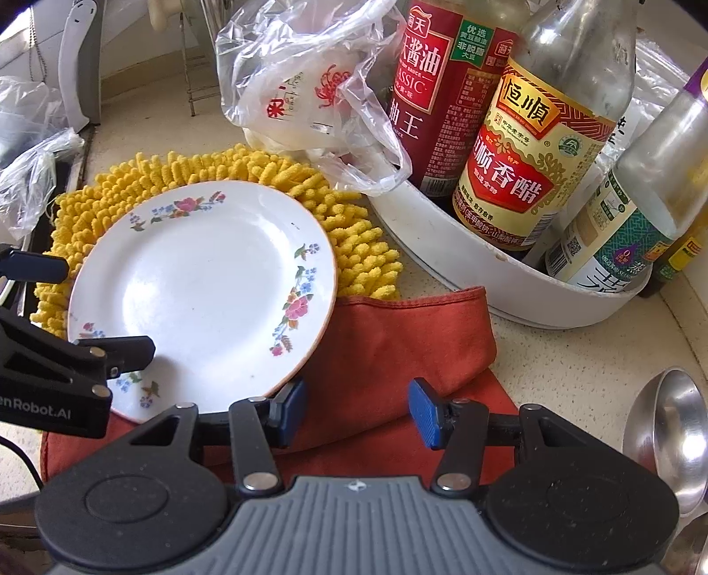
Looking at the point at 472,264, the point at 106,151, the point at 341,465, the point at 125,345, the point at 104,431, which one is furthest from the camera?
the point at 106,151

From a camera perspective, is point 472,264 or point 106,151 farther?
point 106,151

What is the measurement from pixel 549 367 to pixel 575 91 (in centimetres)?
18.1

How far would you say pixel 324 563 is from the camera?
3.7 cm

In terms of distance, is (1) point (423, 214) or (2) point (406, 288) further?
(2) point (406, 288)

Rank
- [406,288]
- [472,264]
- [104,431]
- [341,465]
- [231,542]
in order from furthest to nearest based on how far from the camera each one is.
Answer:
[406,288] > [472,264] > [341,465] > [104,431] > [231,542]

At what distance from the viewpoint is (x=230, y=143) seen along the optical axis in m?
0.290

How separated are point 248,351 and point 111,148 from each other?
1.093 feet

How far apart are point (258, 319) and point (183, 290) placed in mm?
53

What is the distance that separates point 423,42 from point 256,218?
152 mm

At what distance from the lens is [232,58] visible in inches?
5.81

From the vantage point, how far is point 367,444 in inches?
6.43

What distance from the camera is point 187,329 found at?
0.547 ft

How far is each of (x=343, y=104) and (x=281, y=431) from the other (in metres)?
0.180

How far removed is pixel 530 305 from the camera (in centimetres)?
18.9

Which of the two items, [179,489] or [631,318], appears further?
[631,318]

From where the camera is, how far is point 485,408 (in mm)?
88

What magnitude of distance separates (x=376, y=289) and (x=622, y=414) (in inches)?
8.94

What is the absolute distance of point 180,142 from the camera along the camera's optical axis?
0.939 ft

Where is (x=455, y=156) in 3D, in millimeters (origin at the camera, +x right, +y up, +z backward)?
(62, 92, -183)

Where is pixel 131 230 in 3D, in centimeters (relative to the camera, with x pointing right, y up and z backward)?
(-15.9, 5.3, -18.9)

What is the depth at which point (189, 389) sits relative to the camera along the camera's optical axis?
0.472ft

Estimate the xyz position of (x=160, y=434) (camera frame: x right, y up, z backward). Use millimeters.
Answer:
(-52, -35, -72)
